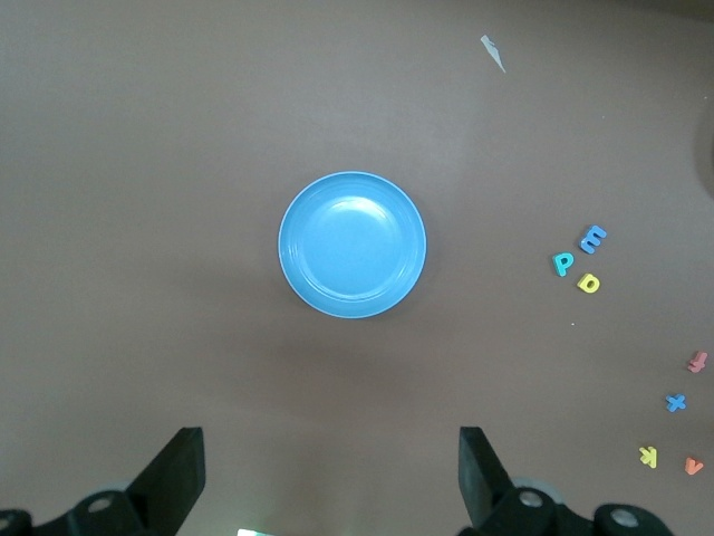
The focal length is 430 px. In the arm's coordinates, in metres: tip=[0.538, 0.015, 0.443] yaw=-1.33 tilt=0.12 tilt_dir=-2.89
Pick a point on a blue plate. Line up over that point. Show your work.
Blue plate: pixel (353, 235)
Spot straight below the gripper: (352, 253)
Gap right in the image ≈ 0.001 m
Gap up in the image ≈ 0.025 m
Image right, in the arm's axes = (cos(yaw), sin(yaw)) = (cos(-1.33), sin(-1.33)) = (0.238, -0.971)
Image up, in the arm's axes = (-sin(yaw), cos(yaw)) = (0.971, 0.238)
Move = gap right × image right + gap up × image up = 0.001 × (0.238, -0.971) + 0.025 × (0.971, 0.238) = (0.025, 0.005) m
Target = tip + move = (0.538, 0.015) + (0.025, 0.005) = (0.563, 0.020) m
Distance to move = √(0.025² + 0.005²) = 0.025 m
Already lined up (within 0.02 m)? 0.025 ≥ 0.02, so no
